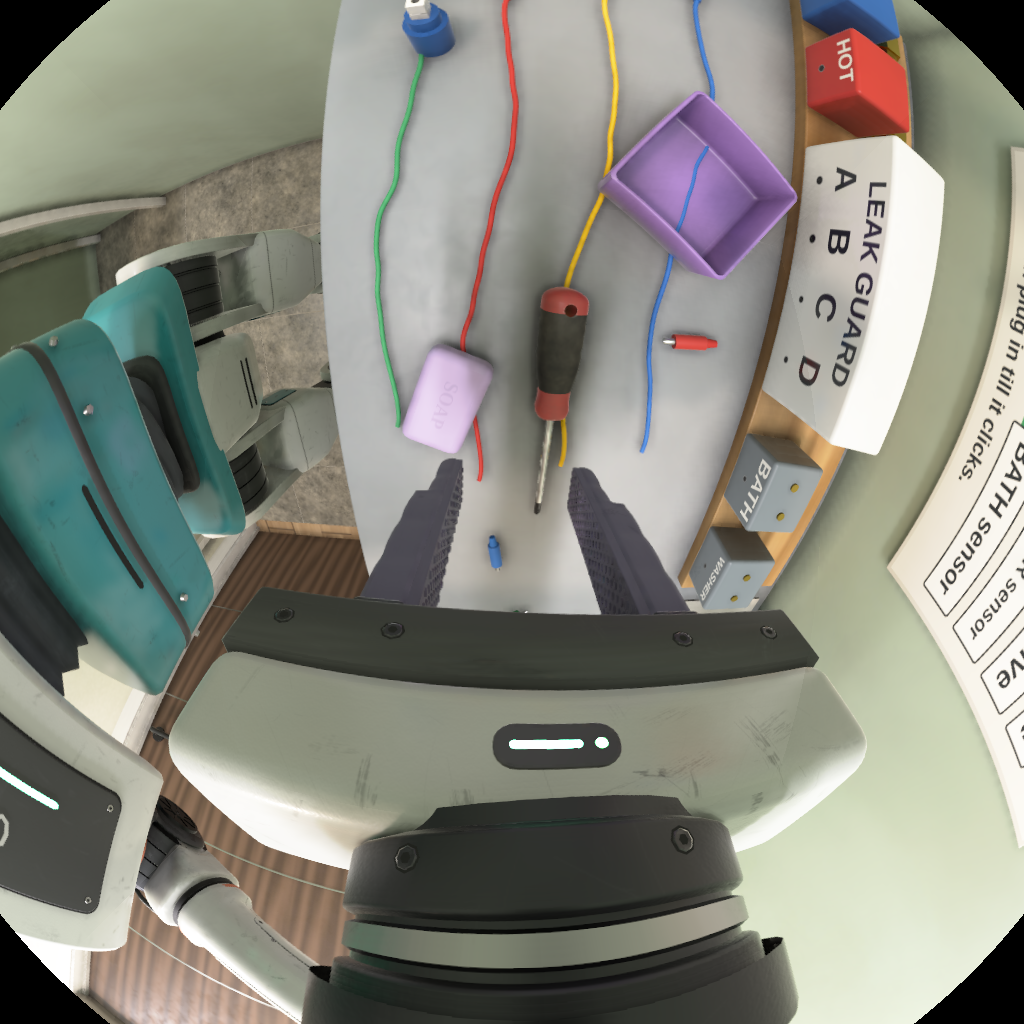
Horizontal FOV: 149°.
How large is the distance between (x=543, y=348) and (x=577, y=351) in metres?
0.024

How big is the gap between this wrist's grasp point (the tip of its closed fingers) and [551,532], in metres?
0.190

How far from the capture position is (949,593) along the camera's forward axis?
0.571 ft

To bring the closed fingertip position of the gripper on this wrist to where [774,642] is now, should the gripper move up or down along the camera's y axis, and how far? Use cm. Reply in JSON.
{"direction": "down", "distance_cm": 4.4}

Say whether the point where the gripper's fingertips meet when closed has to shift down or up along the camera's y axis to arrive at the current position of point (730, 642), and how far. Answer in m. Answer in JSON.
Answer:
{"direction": "down", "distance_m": 0.043}

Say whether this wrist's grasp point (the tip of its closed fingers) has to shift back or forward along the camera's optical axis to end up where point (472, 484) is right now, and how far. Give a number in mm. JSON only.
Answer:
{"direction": "forward", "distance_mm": 149}

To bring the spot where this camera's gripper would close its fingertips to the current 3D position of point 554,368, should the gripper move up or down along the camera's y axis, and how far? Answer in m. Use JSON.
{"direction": "up", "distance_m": 0.086}

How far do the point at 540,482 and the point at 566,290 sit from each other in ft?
0.542

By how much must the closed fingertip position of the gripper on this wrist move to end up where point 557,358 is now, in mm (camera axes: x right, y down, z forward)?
(29, -92, 49)

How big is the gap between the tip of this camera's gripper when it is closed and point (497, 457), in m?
0.137

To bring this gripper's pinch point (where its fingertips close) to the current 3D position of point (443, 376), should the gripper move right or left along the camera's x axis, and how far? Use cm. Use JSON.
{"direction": "left", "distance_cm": 5.2}

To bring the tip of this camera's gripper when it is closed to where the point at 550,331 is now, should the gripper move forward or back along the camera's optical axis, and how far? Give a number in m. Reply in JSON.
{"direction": "forward", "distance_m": 0.038}

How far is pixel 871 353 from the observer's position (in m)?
0.153

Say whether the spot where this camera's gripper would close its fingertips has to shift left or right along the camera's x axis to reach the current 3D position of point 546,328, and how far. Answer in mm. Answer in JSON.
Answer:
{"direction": "right", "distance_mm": 21}

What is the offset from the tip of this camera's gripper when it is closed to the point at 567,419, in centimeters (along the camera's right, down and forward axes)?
(4.4, -6.2, 11.0)

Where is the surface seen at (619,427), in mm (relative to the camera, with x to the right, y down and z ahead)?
(92, -72, 321)

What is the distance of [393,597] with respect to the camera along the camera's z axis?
0.095 meters

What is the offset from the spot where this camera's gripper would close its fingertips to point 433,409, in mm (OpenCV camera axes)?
(-62, -63, 80)

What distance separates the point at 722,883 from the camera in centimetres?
2.7

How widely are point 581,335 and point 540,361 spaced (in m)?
0.035
